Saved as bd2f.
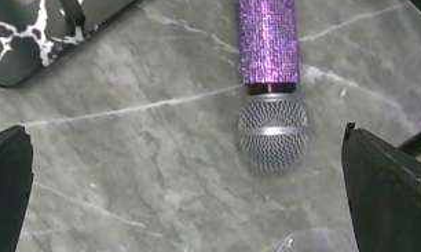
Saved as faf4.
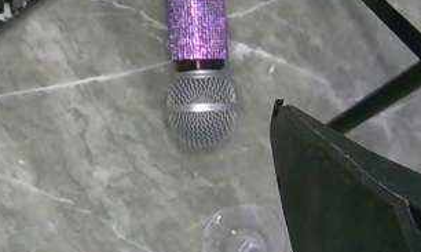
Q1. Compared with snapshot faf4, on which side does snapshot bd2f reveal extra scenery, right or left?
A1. Left

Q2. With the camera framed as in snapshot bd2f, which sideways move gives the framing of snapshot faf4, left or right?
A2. Right

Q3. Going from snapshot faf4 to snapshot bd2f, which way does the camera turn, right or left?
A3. Left

